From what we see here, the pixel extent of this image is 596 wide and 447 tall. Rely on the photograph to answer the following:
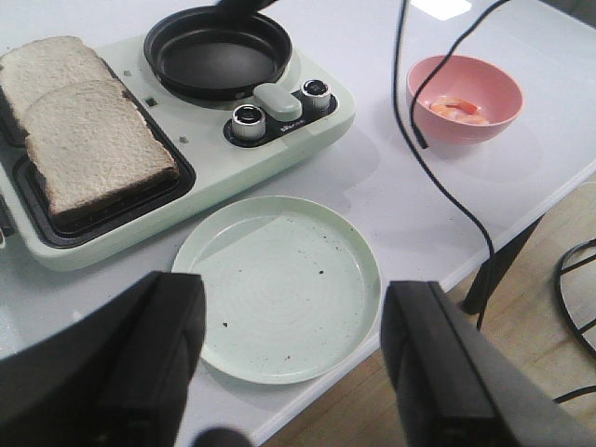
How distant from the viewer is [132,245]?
0.439 m

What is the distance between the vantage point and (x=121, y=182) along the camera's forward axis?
0.365m

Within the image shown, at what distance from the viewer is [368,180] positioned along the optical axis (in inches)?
20.25

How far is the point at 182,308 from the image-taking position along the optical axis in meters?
0.099

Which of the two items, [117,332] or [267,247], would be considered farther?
[267,247]

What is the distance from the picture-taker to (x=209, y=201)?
434 mm

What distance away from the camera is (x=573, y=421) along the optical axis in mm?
69

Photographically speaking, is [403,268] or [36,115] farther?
[403,268]

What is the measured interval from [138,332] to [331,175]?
43.4cm

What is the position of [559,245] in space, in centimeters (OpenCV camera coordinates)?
(76.2, 12.4, 134.7)

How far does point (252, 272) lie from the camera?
0.426m

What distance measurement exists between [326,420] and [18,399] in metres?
1.126

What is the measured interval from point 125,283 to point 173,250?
0.171ft

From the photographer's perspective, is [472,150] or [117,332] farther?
[472,150]

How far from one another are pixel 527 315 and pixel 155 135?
43.67 inches

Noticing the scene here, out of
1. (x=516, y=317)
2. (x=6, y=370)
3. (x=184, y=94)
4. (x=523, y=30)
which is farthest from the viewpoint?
(x=516, y=317)

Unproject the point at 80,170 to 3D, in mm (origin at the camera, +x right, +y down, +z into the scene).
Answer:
(-171, -25, 360)

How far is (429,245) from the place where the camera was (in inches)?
18.22

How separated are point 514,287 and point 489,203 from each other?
866mm

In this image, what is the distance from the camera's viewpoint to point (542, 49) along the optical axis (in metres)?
0.699

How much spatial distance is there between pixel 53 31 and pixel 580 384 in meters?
1.301

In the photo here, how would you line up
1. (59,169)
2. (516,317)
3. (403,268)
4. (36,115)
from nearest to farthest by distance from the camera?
(59,169) < (36,115) < (403,268) < (516,317)

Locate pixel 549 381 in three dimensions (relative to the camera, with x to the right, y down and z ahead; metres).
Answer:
(0.597, 0.425, 1.095)
